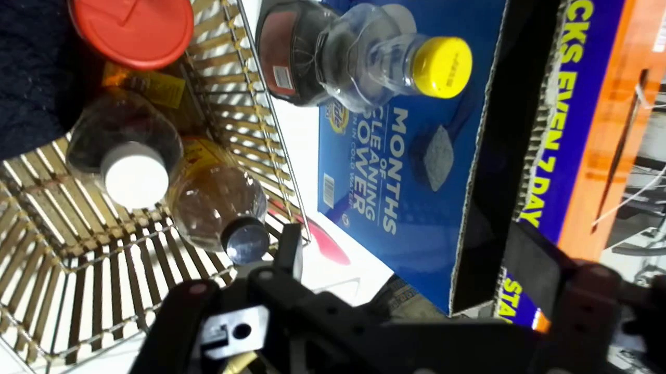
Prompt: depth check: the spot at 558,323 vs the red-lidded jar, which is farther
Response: The red-lidded jar.

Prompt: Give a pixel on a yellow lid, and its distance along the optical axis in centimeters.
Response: 443,67, 22.8 centimeters

